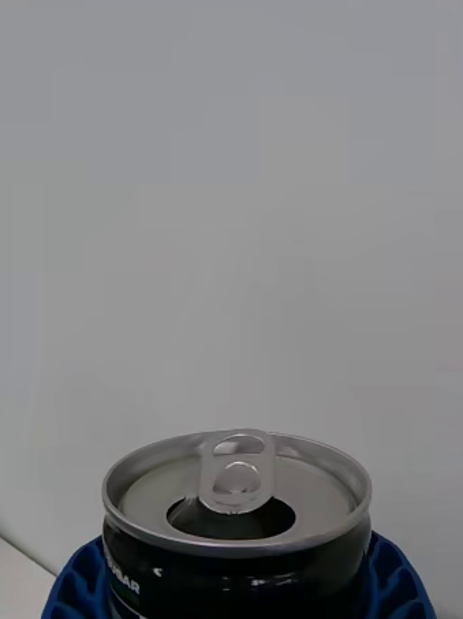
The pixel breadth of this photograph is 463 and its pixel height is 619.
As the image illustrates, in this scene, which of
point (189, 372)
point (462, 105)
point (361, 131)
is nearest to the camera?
point (462, 105)

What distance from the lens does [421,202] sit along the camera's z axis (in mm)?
207

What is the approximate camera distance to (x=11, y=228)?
0.381m

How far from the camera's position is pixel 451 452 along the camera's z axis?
232 millimetres

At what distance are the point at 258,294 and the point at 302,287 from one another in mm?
26

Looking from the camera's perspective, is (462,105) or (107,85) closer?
(462,105)

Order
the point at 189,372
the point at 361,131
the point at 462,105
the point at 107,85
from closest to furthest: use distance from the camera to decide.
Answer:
the point at 462,105 < the point at 361,131 < the point at 107,85 < the point at 189,372

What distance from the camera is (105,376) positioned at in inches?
14.97

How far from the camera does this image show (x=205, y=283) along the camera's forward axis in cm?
28.9

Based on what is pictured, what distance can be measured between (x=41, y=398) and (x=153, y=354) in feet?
0.547

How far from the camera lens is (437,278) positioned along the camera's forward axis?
21.2 cm

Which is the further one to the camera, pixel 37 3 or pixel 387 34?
pixel 37 3

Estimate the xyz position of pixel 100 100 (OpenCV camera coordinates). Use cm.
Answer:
(-6.8, -10.7, 28.8)

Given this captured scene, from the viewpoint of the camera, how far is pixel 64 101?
30.4 centimetres

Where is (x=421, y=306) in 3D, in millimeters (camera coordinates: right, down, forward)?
(77, -1, 220)

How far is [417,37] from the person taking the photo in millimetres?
191

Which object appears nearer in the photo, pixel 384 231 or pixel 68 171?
pixel 384 231

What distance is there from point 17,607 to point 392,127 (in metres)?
0.604

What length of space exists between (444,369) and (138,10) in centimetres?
20.9

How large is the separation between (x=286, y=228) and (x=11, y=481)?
472 millimetres

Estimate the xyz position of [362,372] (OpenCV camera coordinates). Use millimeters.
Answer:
(61, 29, 247)

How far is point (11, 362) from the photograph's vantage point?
1.503 feet
